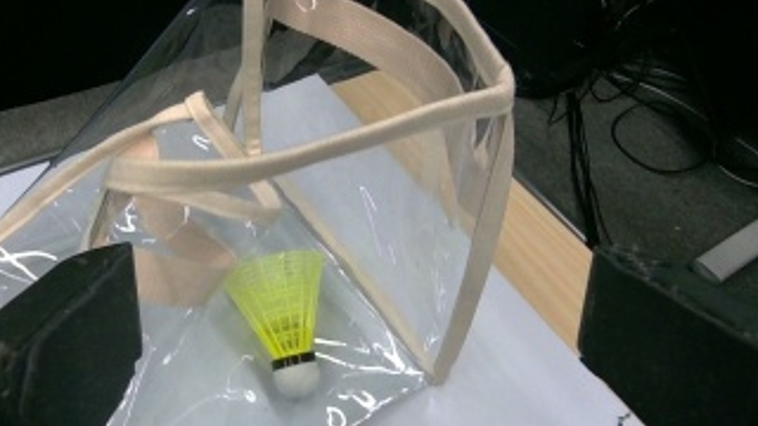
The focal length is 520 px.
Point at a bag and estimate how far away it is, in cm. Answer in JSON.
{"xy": [290, 155], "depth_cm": 15.0}
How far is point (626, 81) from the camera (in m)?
1.629
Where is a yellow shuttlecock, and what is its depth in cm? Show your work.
Location: (273, 282)
Endpoints: (273, 254), (273, 377)
Size in the image = 377 - 254 = 123 px
Actual size ≈ 7.1 cm
Distance = focal length * actual size / size in the image = 520 * 7.1 / 123 = 30.0 cm
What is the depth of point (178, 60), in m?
0.304
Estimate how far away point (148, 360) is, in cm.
30.9
